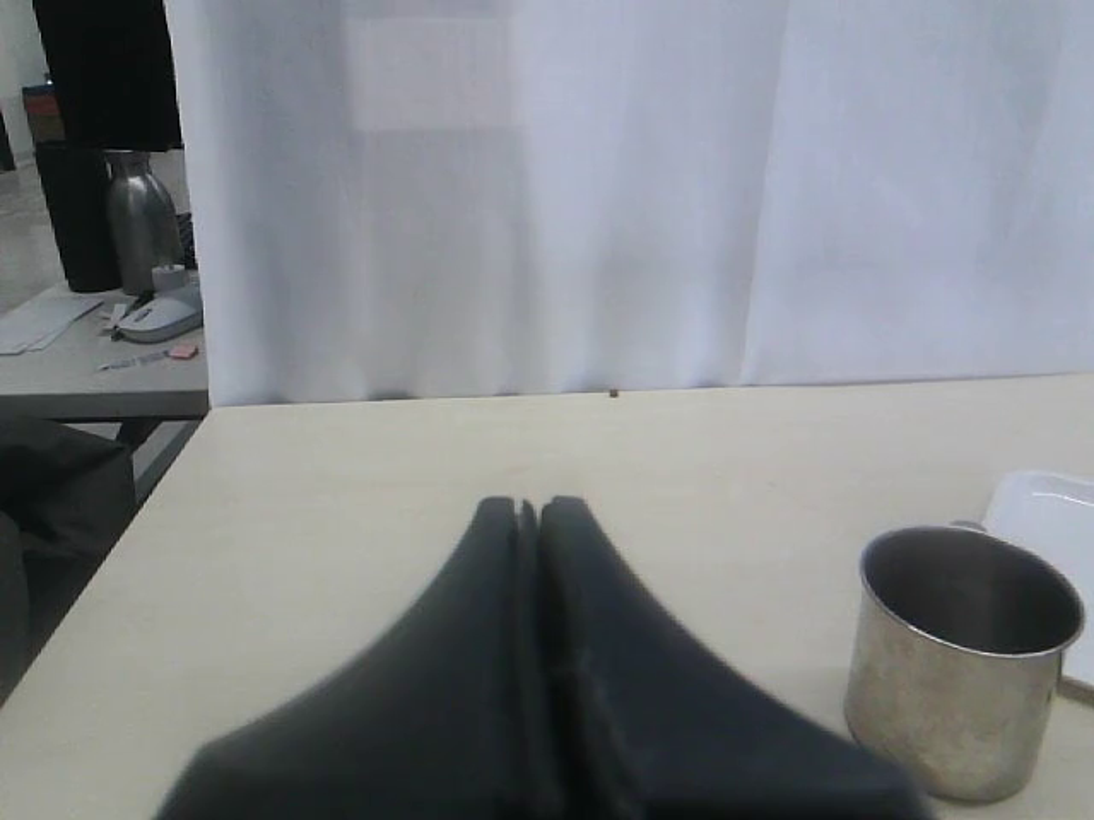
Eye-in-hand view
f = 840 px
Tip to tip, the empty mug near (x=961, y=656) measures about 10.3 cm.
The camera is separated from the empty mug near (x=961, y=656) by 31.6 cm.
